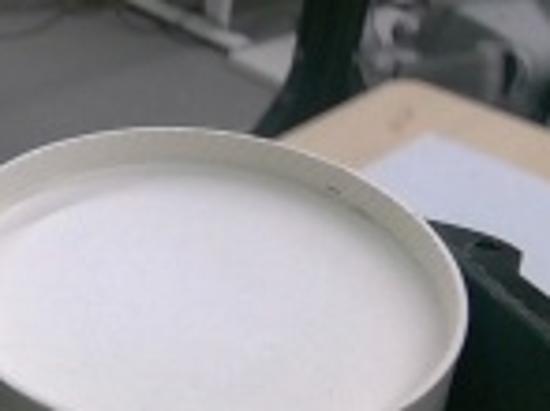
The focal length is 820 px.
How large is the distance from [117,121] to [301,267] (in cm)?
182.3

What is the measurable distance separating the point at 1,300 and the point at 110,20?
2.404 meters

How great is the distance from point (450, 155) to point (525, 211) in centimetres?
7.0

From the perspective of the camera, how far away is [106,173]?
0.101 m

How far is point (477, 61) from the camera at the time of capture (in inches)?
75.32

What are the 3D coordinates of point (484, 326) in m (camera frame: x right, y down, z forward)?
(0.021, 0.013, 0.090)

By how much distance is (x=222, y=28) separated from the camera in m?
2.333

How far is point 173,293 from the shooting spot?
0.084 m

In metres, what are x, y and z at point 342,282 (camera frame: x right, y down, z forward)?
(0.007, 0.008, 0.091)

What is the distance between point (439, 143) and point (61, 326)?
533mm

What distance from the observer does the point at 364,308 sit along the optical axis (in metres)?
0.088

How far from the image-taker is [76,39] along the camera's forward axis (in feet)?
7.295

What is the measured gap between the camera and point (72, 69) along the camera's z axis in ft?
6.795

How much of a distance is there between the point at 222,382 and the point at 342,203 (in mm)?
36

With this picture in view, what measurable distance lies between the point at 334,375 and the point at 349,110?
58.0 centimetres

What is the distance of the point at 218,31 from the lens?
2316mm

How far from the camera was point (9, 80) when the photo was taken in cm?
196.7

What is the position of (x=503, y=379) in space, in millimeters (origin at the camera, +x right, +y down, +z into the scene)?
(22, 18, 86)
